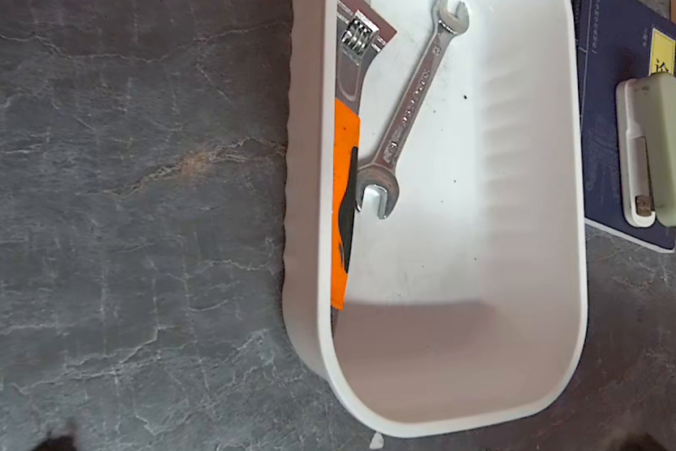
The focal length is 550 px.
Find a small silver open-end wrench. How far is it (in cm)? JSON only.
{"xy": [378, 173], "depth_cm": 30.8}
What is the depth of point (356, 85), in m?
0.304
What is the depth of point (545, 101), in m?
0.331
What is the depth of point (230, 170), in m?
0.274
